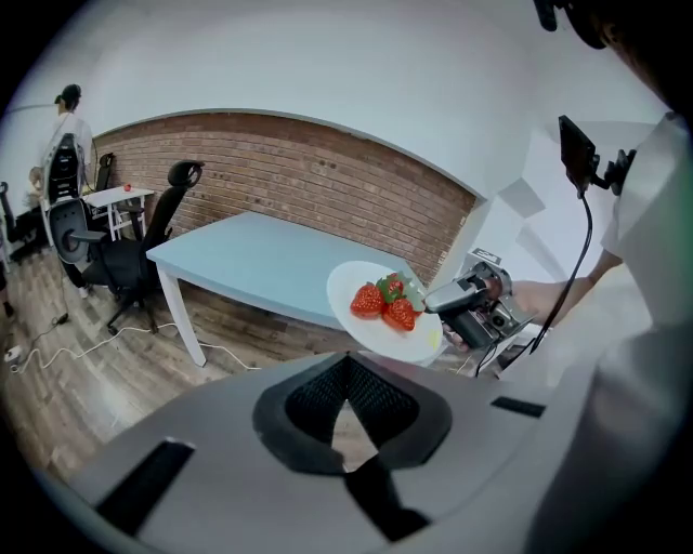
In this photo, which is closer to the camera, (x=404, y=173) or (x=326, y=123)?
(x=326, y=123)

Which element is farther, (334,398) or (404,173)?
(404,173)

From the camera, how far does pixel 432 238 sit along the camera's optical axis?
3.890ft

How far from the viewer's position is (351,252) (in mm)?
959

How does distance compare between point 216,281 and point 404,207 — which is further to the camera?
point 404,207

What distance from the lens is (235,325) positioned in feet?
3.50

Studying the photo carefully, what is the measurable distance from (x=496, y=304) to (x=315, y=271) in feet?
1.88

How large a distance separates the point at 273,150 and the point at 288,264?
865mm

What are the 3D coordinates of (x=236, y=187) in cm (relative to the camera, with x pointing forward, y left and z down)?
(97.1, 79.3, -63.3)

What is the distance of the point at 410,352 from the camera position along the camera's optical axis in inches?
5.67

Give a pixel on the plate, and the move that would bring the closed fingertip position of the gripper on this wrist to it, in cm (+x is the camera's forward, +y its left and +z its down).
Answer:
(374, 328), offset (4.4, -1.9, -0.1)

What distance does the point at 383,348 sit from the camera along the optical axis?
13.7 centimetres

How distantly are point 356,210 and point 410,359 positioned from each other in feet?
3.56

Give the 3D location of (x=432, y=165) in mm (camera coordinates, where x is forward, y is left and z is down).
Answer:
(854, -547, -701)

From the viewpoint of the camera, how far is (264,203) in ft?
3.41

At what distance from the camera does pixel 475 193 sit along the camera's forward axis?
0.93 metres

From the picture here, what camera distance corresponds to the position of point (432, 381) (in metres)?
0.07

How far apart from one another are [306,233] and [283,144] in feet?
2.06
